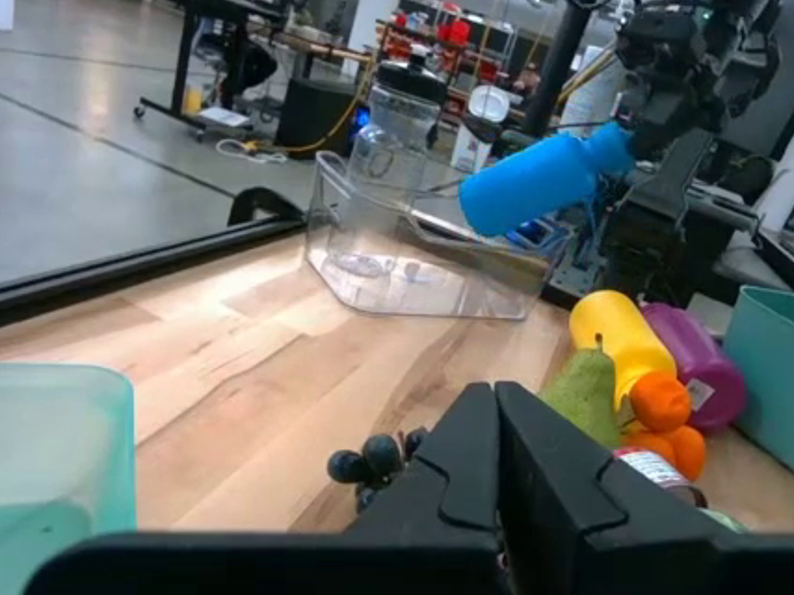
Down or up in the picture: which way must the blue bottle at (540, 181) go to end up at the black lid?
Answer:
up
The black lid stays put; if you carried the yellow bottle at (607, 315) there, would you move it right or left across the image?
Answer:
left
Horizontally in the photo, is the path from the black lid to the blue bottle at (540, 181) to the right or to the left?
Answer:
right
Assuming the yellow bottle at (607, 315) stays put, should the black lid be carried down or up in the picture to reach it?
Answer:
down
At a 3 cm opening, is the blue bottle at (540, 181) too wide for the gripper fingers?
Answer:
yep
